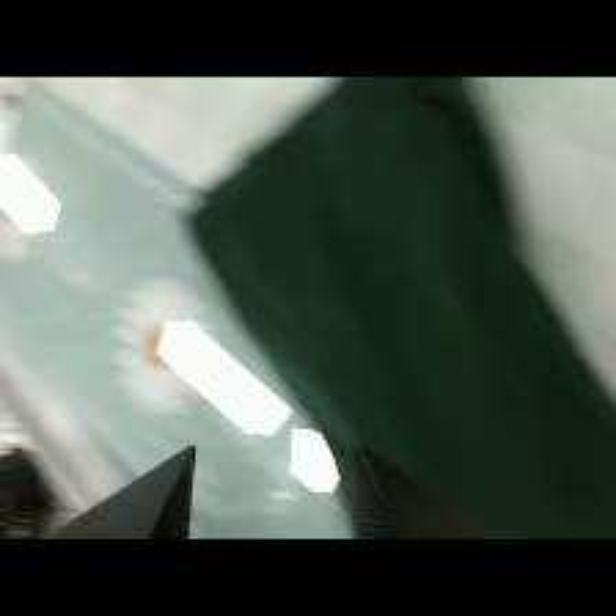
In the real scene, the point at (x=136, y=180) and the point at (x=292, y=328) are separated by 8.7 inches, point to point.
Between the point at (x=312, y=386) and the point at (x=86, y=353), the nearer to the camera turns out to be the point at (x=312, y=386).
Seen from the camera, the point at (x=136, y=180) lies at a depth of 21.1 inches.
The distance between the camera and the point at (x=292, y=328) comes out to 16.1 inches.
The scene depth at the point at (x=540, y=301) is 12.0 inches.
